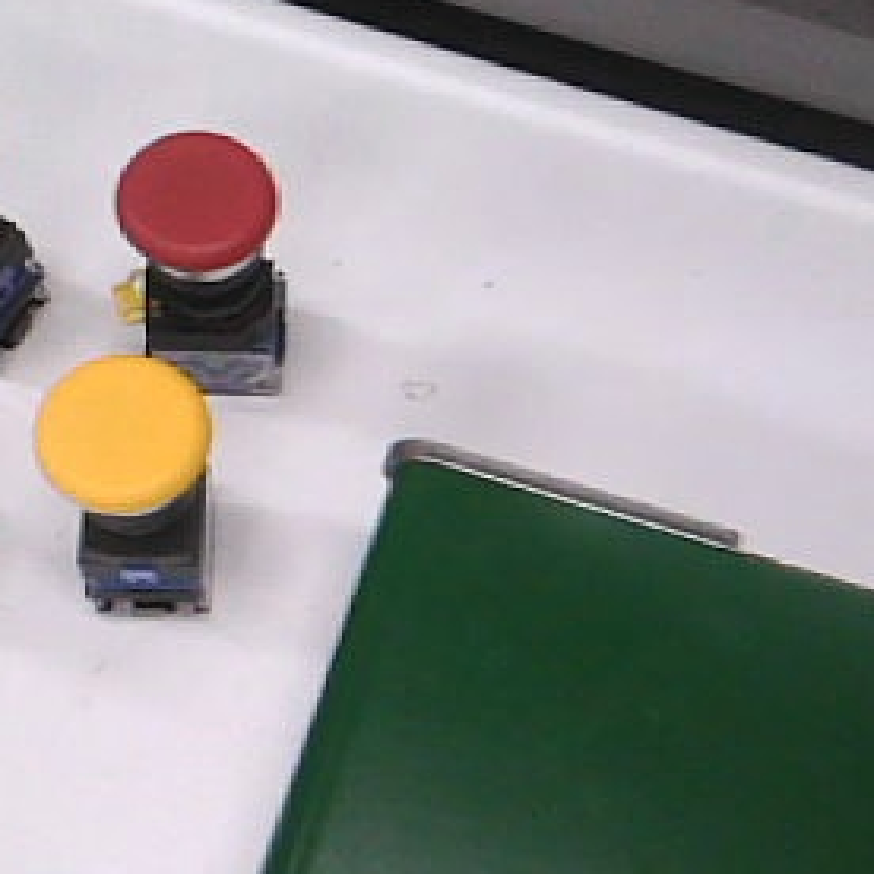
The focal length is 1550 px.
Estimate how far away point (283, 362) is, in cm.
42.7
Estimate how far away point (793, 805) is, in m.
0.32
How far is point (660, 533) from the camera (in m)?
0.34
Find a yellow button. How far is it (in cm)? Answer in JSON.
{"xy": [125, 429], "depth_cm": 33.4}
